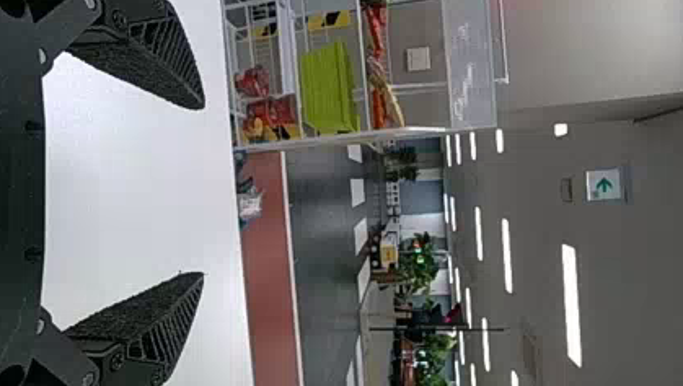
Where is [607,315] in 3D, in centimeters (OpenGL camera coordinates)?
(233.3, -107.5, -307.9)

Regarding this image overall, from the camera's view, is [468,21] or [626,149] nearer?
[468,21]

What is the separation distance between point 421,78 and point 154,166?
6.137ft

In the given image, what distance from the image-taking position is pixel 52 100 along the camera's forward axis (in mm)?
254

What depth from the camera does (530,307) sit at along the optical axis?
512.9cm

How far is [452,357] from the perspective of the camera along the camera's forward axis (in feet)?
33.409

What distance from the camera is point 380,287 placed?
30.243 ft

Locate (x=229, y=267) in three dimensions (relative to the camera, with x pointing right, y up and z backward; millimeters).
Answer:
(-153, -102, -480)

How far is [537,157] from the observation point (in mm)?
4460

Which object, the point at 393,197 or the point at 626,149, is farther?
the point at 393,197

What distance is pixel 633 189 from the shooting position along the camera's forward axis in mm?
2595

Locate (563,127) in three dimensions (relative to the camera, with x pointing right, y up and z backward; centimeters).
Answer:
(226.6, 66.7, -358.0)

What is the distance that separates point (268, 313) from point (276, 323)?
17.1 centimetres

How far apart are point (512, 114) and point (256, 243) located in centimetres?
187.7

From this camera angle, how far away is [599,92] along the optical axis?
5.962 feet

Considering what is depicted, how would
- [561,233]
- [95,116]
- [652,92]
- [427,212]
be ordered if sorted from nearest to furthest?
1. [95,116]
2. [652,92]
3. [561,233]
4. [427,212]

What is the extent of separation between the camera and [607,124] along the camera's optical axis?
285.9 centimetres

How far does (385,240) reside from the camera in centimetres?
916.1

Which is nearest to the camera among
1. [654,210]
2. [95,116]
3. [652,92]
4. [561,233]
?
[95,116]

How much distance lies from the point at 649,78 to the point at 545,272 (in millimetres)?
3301

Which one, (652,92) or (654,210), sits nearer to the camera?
(652,92)

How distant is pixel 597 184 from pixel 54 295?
3.252 meters

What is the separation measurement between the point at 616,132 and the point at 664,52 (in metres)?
1.134
